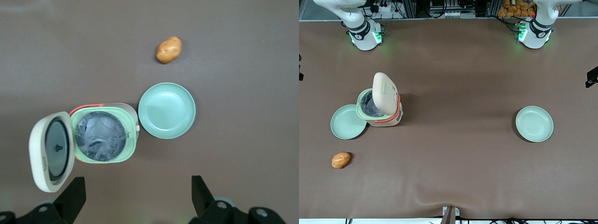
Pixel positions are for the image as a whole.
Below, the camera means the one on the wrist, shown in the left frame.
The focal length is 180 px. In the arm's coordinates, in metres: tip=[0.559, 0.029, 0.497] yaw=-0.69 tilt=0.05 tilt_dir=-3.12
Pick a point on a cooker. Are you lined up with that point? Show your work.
Cooker: pixel (100, 135)
Going straight down, the gripper lands at: (155, 104)
Error right in the image ≈ -0.141 m
Error up in the image ≈ -0.060 m
Image right, in the arm's axes = (cos(yaw), sin(yaw)) = (cos(-0.69), sin(-0.69)) = (0.771, -0.637)
Image up, in the arm's axes = (-sin(yaw), cos(yaw)) = (0.637, 0.771)
Move = error right × image right + error up × image up = -0.141 × (0.771, -0.637) + (-0.060) × (0.637, 0.771) = (-0.147, 0.044) m
New position = tip + move = (0.559, 0.029) + (-0.147, 0.044) = (0.412, 0.073) m
Distance to move = √((-0.147)² + 0.044²) = 0.153 m
Lined up (within 0.02 m)? 0.153 ≥ 0.02, so no
